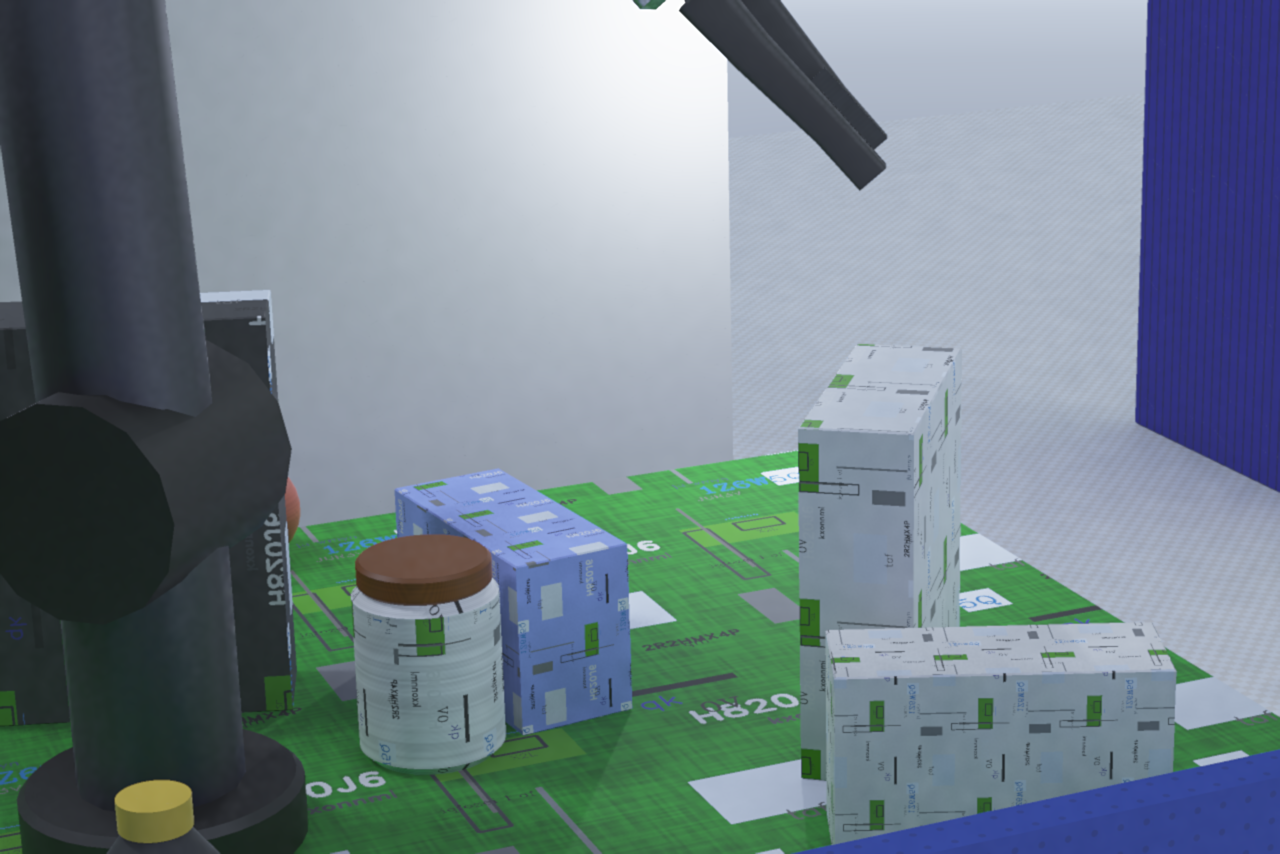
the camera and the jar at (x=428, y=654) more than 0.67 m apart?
yes
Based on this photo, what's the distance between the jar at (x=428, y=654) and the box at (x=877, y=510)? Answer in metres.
0.24 m
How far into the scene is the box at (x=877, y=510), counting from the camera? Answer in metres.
1.32 m
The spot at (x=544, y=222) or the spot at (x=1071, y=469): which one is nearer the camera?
the spot at (x=544, y=222)
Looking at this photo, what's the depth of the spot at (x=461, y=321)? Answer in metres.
2.00 m
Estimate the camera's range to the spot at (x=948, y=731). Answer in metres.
1.26 m
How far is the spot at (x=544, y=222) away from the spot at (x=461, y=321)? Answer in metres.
0.10 m
